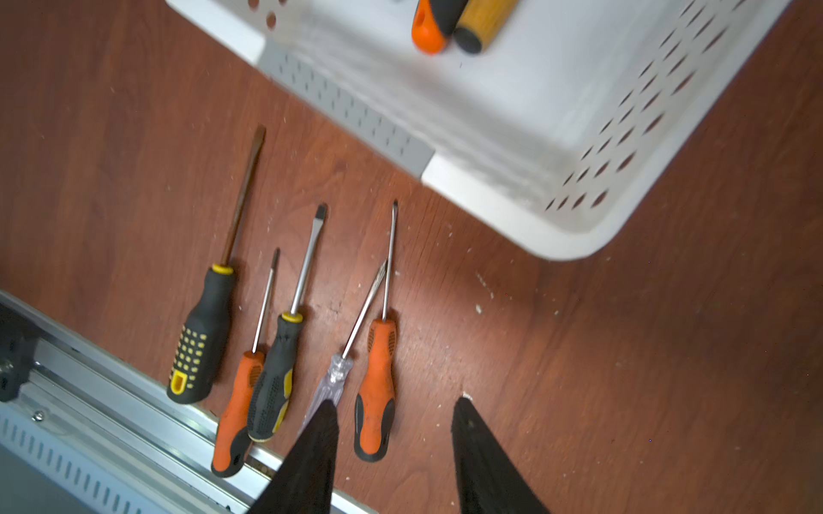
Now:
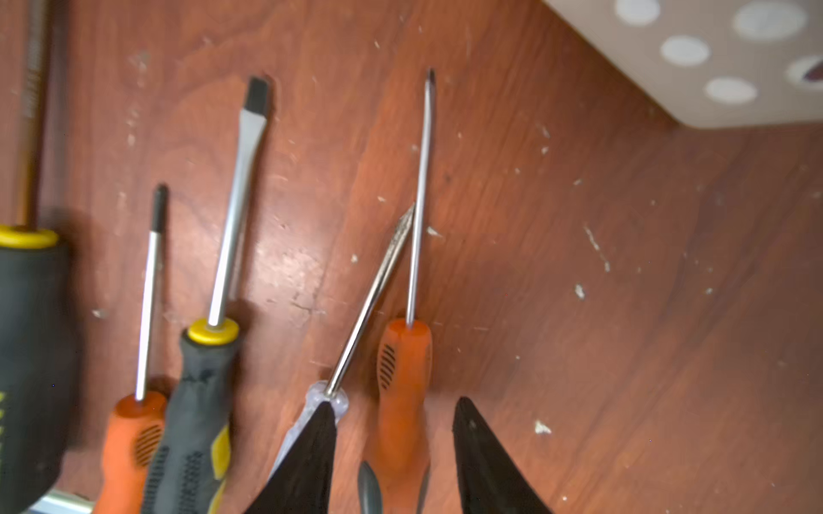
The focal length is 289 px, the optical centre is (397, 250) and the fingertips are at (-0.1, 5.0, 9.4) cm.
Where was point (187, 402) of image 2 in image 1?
[277, 349]
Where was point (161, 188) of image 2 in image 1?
[277, 249]
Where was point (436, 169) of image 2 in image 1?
[398, 243]
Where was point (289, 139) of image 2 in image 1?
[332, 229]
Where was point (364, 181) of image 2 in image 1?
[365, 248]
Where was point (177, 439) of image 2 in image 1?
[270, 368]
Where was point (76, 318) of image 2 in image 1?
[231, 309]
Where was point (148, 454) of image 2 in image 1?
[255, 379]
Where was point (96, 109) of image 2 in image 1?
[257, 217]
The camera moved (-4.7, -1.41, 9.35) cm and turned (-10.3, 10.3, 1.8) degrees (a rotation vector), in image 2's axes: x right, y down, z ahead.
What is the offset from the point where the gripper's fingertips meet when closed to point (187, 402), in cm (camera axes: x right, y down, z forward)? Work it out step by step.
In image 1: (277, 349)
Lens distortion: small
Corrected for the turn = (277, 349) rotated by (10.3, -10.3, -1.8) degrees = (221, 305)
Parallax in y = 305 - 402 = -97 px
Pixels from centre = 305 - 250 = 55 px
Depth = (focal length · move down - pixels from centre · move ahead) / parallax = (289 · (-1.41) - 55 · 9.35) / (-97) = (-407.49 - 514.25) / (-97) = -921.74 / (-97) = 9.5 cm
Right of the camera ≈ -6.9 cm
Down from the camera ≈ 4.7 cm
Offset = (right, down, depth) - fingertips = (-6.9, 4.7, 9.5) - (-0.1, 5.0, 9.4) = (-6.8, -0.3, 0.1) cm
Is that point where the fingertips would close? no
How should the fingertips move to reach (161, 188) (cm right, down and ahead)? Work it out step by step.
In image 1: (277, 249)
Lens distortion: small
Corrected for the turn = (277, 249) rotated by (10.3, -10.3, -1.8) degrees = (207, 199)
Parallax in x = 207 - 161 = 46 px
Pixels from centre = 207 - 397 = -190 px
Depth = (focal length · move right - pixels from centre · move ahead) / parallax = (289 · (-4.7) - (-190) · 9.35) / 46 = (-1358.3 - (-1776.5)) / 46 = 418.2 / 46 = 9.1 cm
Right of the camera ≈ -7.4 cm
Down from the camera ≈ -1.8 cm
Offset = (right, down, depth) - fingertips = (-7.4, -1.8, 9.1) - (-0.1, 5.0, 9.4) = (-7.3, -6.8, -0.3) cm
Is that point where the fingertips would close? no
